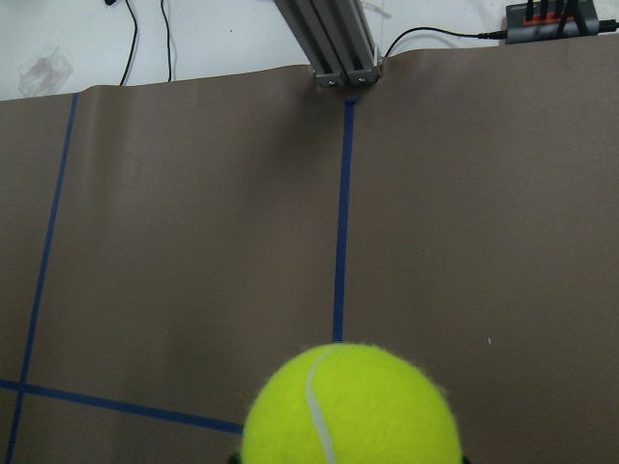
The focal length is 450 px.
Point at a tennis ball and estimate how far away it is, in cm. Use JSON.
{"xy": [344, 403], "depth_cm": 12.6}
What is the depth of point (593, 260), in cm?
38.0
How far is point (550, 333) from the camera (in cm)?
37.9
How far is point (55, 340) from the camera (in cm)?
54.9
